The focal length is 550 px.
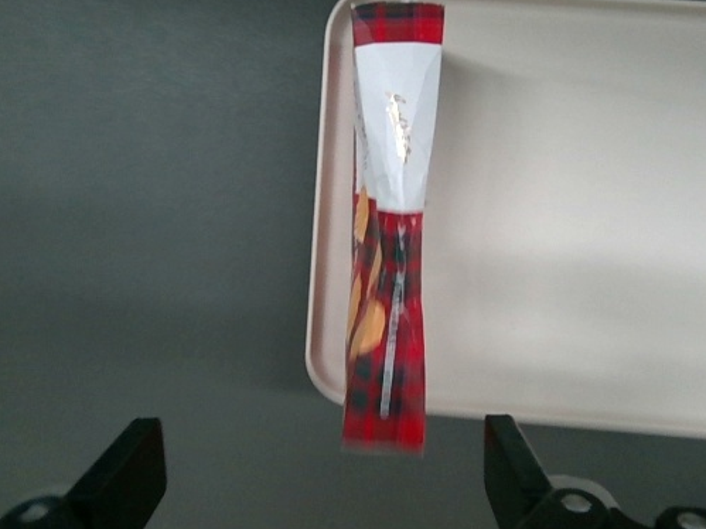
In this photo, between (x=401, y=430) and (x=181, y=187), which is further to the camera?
(x=181, y=187)

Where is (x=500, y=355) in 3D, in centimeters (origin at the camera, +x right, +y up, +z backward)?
(9.5, -5.9, -35.6)

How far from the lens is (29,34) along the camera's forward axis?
0.335 meters

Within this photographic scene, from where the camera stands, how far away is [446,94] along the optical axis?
1.070 ft

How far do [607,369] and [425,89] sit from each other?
0.230 m

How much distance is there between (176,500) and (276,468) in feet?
0.251

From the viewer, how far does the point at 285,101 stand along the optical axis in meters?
0.334

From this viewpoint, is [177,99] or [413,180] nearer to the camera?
[413,180]

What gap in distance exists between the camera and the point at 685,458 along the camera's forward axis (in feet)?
1.193

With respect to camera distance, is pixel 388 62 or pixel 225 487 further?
pixel 225 487

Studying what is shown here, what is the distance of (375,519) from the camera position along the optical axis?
38.5 cm

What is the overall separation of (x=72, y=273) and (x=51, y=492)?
16.1 cm

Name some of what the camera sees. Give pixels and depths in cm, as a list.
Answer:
- red cookie box (392, 225): 25.1 cm
- cream tray (610, 183): 33.1 cm

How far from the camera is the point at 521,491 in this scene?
114 millimetres

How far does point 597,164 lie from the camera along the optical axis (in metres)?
0.329

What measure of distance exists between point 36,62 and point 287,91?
15.9cm

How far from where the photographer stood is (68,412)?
0.383m

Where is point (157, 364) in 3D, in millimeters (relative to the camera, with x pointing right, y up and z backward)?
(-131, -67, -372)
